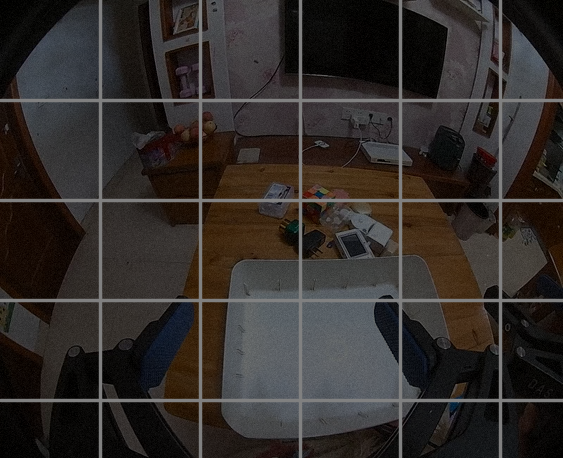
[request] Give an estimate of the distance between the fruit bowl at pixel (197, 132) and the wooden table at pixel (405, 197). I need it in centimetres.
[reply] 105.7
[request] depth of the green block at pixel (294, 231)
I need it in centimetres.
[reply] 40.8
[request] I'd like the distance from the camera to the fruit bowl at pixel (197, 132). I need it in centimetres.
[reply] 103.0
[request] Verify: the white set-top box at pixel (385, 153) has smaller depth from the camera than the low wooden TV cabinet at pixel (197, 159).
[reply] no
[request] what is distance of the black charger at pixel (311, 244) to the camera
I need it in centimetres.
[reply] 40.4
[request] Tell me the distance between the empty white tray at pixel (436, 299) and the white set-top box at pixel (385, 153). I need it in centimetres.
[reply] 118.4
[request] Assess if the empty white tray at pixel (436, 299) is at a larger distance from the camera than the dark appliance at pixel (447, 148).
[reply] no
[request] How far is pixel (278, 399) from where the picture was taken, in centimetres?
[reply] 24.9
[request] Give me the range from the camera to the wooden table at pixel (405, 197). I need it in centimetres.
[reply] 54.0
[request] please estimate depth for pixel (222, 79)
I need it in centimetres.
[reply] 98.3
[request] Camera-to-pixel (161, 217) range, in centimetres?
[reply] 141.2
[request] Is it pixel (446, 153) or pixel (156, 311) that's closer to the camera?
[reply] pixel (156, 311)
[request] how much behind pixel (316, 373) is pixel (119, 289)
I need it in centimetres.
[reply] 74.5
